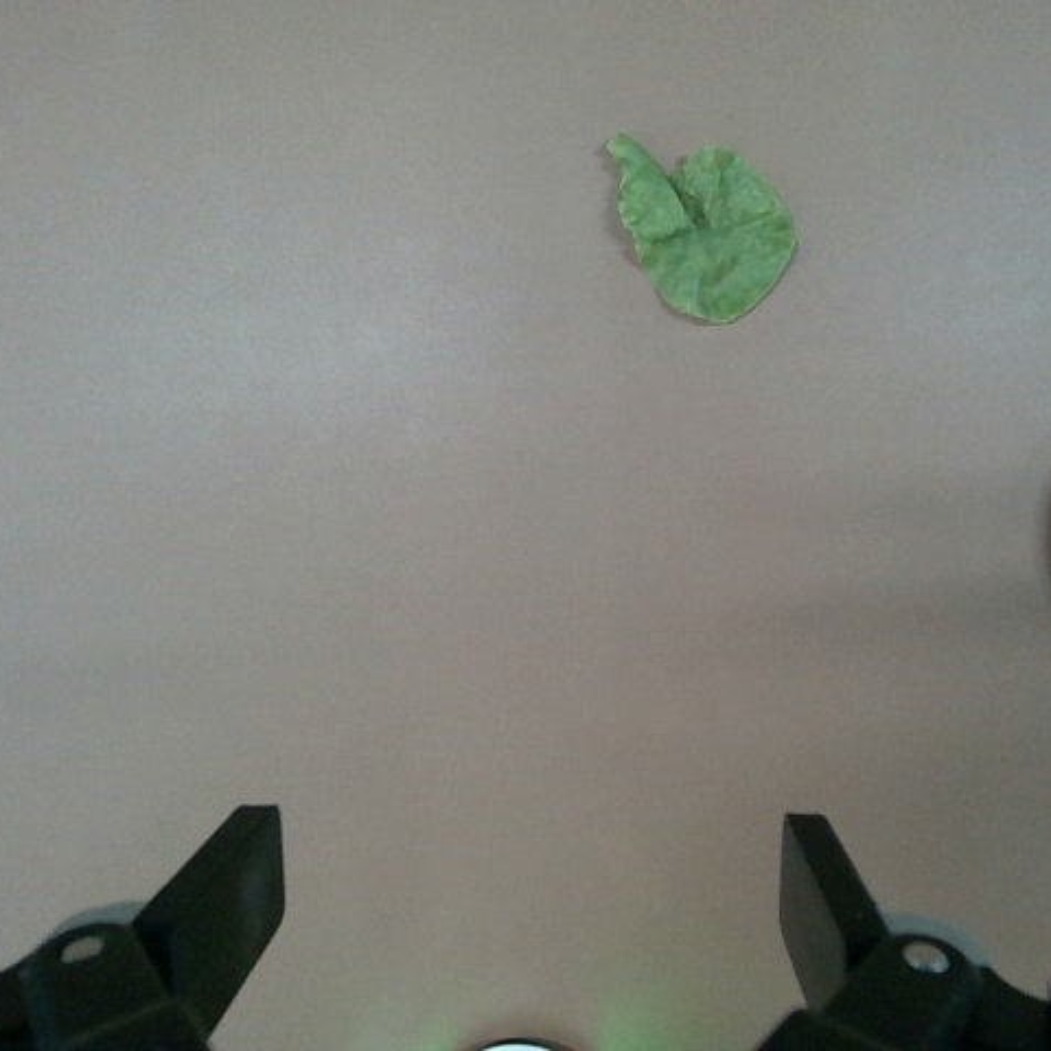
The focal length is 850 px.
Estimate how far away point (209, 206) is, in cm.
60.4
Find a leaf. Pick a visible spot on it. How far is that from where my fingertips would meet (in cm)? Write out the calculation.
Where the fingertips would meet: pixel (533, 855), depth ~ 16.4 cm
Leaf: pixel (708, 224), depth ~ 59.0 cm
Forward = object depth - fingertip depth = 59.0 - 16.4 = 42.6 cm
Right of the fingertips ~ 9.5 cm
Down from the fingertips ~ -27.9 cm
Distance = sqrt(forward**2 + right**2 + down**2) = sqrt(42.6**2 + 9.5**2 + (-27.9)**2) = 51.8 cm
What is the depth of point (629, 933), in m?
0.685
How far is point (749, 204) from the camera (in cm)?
58.5
